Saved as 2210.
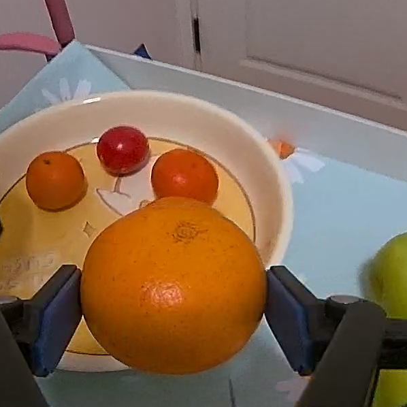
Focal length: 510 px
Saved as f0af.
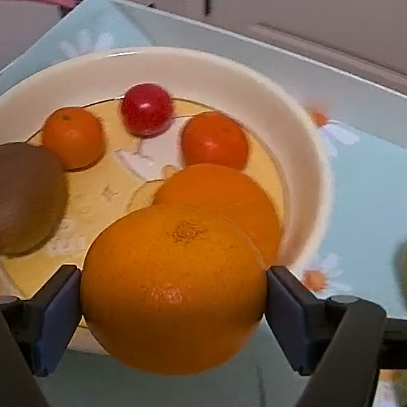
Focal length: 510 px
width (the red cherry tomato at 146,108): 31 mm.
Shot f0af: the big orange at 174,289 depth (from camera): 118 mm.
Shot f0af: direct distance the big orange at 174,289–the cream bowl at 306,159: 164 mm.
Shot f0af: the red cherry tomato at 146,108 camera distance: 294 mm.
